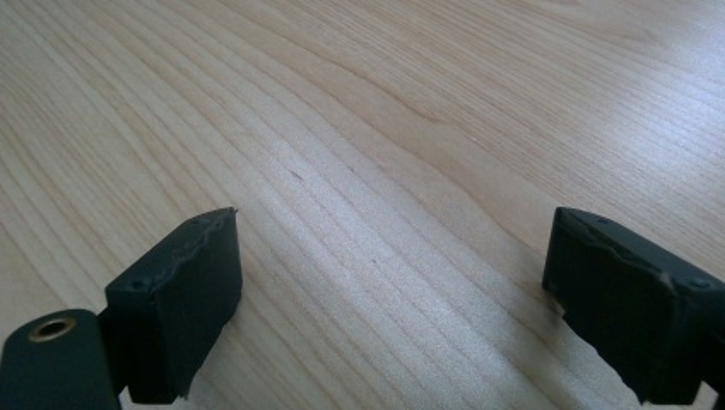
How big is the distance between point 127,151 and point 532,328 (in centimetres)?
13.6

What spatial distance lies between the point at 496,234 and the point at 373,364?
2.00 inches

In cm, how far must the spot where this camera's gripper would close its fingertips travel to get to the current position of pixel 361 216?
0.9

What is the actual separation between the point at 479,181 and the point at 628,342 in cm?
6.2

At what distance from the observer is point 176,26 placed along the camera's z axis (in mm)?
154

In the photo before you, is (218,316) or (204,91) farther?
(204,91)

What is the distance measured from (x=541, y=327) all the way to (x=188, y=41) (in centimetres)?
16.1

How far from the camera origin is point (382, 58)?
0.144 m

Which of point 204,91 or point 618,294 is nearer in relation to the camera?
point 618,294

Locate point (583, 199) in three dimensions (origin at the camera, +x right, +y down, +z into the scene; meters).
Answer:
(0.069, -0.002, 0.115)

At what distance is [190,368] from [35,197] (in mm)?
92

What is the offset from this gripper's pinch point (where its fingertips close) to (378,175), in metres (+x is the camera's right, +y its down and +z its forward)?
(-0.003, -0.016, 0.007)

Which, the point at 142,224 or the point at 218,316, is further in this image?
the point at 142,224

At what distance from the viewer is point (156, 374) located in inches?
2.41

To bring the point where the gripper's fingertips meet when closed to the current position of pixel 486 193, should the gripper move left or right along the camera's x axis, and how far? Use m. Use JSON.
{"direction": "right", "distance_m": 0.030}

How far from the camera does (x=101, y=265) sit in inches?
4.12

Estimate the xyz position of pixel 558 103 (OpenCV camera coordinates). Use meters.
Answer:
(0.071, -0.037, 0.134)

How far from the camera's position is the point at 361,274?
0.340ft

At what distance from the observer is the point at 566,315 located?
0.289 ft

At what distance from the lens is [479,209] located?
11.3 cm

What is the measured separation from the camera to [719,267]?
10.4cm

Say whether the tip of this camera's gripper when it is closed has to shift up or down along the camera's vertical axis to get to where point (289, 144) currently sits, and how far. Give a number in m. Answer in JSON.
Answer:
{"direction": "up", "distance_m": 0.027}

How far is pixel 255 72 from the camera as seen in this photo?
0.462ft

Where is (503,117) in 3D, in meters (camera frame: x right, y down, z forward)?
(0.050, -0.031, 0.130)

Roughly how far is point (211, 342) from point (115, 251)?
0.054m

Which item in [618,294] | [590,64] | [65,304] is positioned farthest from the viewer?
[590,64]

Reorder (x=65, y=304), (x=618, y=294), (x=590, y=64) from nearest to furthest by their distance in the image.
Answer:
(x=618, y=294) < (x=65, y=304) < (x=590, y=64)
